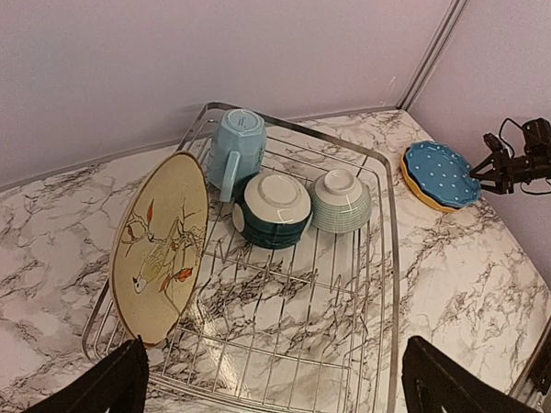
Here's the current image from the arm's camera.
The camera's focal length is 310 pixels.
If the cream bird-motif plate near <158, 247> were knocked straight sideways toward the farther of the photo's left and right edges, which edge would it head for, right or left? right
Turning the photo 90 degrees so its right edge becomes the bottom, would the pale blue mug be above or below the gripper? above
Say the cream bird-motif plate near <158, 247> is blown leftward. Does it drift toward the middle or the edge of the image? the edge
